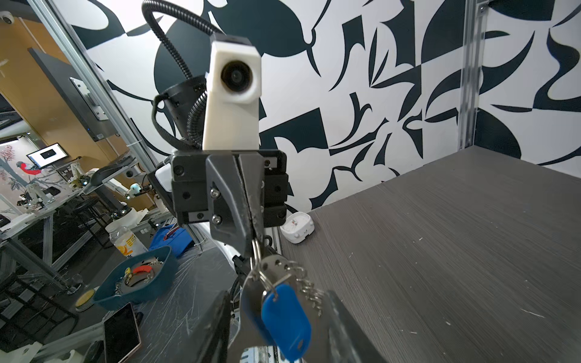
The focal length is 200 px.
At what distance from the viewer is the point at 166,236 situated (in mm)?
882

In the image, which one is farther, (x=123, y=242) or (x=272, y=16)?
(x=123, y=242)

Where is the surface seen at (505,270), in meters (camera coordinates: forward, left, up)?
(0.373, -0.419, -0.149)

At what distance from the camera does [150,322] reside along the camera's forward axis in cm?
56.0

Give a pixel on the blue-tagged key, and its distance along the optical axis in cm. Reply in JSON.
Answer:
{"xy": [284, 317], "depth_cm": 9.0}

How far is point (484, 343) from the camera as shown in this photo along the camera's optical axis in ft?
1.013

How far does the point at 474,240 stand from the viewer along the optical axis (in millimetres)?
435

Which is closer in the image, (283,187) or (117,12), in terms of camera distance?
(283,187)

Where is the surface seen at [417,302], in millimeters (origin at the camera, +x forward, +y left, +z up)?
(381, -264, -209)

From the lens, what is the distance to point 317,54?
0.577m

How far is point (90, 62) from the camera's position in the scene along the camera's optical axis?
0.520 m

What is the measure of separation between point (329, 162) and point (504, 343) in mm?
534

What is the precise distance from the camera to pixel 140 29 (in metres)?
0.508

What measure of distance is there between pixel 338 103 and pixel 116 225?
86.5 cm

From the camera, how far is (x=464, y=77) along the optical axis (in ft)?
2.118

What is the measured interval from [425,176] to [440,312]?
0.413 metres

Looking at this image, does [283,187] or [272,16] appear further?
[272,16]

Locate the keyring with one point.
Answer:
(272, 265)

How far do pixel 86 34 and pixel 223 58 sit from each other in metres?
0.632
